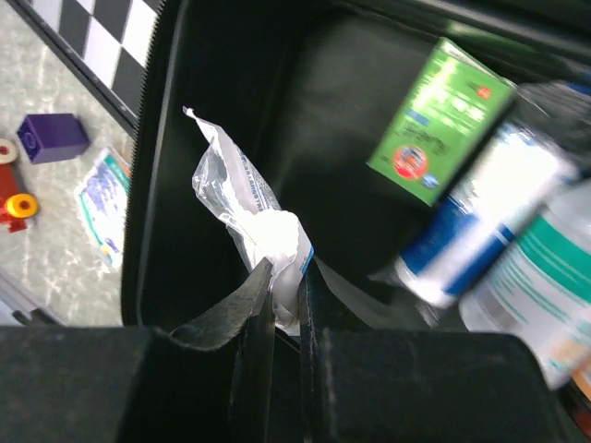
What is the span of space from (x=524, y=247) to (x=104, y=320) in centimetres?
43.9

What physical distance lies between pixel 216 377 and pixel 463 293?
0.461 feet

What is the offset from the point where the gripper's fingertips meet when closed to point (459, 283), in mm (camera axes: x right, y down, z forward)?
(74, 10, 8)

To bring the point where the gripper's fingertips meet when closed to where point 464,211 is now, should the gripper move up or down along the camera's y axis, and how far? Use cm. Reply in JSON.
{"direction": "up", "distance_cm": 2.2}

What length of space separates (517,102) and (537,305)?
0.250 feet

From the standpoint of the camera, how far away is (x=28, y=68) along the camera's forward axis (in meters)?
0.354

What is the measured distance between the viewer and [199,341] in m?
0.067

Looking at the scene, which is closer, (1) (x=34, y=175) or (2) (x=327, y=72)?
(2) (x=327, y=72)

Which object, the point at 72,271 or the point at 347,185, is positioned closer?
the point at 347,185

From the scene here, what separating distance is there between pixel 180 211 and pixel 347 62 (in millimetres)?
118

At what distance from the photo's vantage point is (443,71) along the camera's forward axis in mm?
147

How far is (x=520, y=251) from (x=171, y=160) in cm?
15.5

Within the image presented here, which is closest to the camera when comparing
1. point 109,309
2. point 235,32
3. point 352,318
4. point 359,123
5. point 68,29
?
point 352,318

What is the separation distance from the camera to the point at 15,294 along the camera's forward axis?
54.1 cm

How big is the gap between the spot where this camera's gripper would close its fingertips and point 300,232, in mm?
23

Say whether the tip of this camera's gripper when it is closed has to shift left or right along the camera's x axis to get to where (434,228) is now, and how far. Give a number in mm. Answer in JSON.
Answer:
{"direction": "right", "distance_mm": 64}

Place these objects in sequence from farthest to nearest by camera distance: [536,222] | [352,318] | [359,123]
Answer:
[359,123] → [536,222] → [352,318]

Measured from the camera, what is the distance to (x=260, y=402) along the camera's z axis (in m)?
0.096

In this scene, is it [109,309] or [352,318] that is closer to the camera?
[352,318]

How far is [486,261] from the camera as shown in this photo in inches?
5.93

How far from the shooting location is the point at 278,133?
8.59 inches

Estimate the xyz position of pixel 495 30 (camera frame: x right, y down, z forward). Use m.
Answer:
(0.051, -0.050, 0.096)

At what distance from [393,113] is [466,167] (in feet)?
0.153

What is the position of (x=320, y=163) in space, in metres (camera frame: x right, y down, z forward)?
(0.011, -0.032, 0.210)

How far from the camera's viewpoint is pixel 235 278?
274 mm

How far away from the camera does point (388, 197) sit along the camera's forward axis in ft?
0.638

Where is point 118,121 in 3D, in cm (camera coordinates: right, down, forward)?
(-13.7, -7.3, 26.9)
